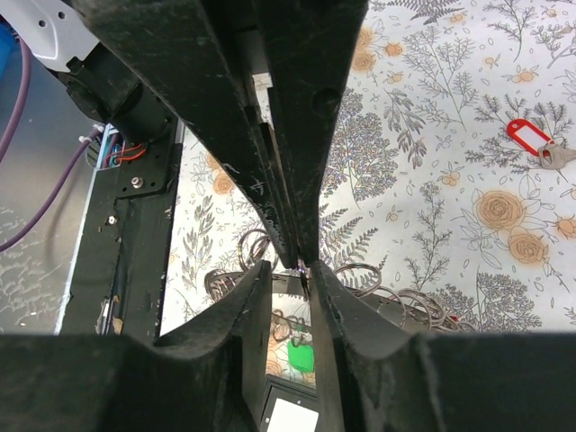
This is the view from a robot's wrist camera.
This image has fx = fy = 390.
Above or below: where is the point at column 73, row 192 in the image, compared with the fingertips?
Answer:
The point at column 73, row 192 appears above the fingertips in the image.
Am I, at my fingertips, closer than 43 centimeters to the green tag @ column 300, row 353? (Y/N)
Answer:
Y
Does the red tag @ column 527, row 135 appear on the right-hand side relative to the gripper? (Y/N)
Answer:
Y
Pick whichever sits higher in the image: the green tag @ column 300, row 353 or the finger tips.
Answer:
The finger tips are higher in the image.
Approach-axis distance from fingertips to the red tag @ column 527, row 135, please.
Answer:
Looks like 218 millimeters.
